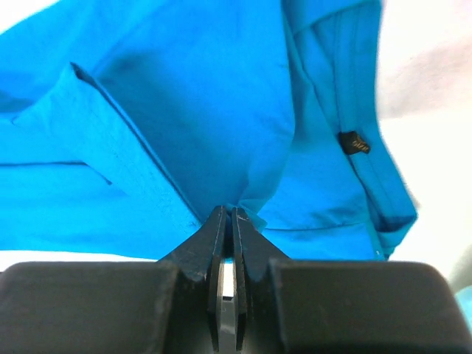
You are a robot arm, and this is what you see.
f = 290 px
Prompt: How wide do my fingers need to spread to hold the small dark label?
Response: 15 millimeters

Prompt: Along the viewing direction, how far away is the small dark label?
Response: 185 millimeters

